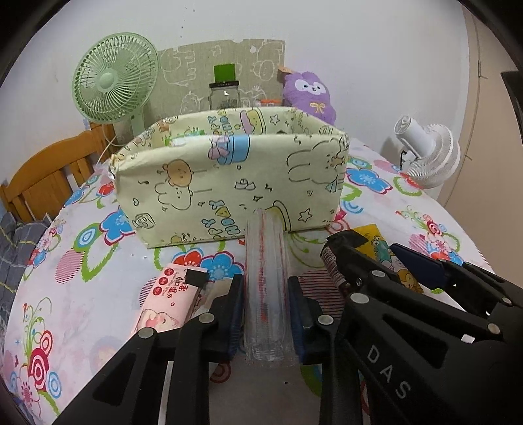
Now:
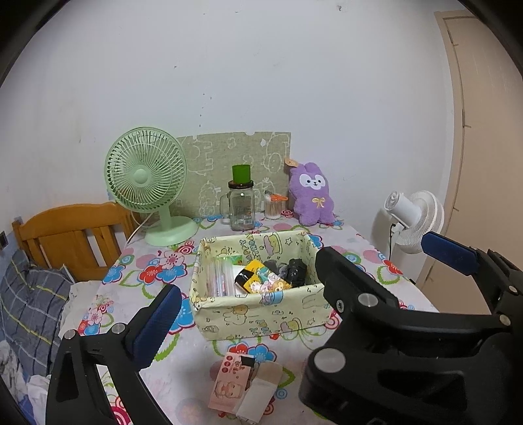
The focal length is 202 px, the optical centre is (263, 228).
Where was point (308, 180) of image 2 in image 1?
[305, 85]
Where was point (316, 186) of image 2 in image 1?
[315, 91]
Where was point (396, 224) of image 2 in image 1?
[407, 152]
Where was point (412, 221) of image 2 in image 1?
[425, 151]
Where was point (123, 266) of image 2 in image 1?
[87, 186]
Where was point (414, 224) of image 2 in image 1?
[428, 155]
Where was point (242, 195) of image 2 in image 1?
[225, 94]
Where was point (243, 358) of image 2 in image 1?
[189, 272]
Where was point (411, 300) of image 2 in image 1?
[440, 219]
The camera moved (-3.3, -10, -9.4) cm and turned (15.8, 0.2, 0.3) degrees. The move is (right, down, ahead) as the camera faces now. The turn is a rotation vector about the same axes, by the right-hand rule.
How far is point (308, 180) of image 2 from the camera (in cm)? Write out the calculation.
In image 1: (305, 85)
Lens distortion: too large to triangulate
Depth ~ 61.6 cm
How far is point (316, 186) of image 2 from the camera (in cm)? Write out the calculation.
In image 1: (315, 91)
Lens distortion: too large to triangulate
Depth ~ 61.0 cm
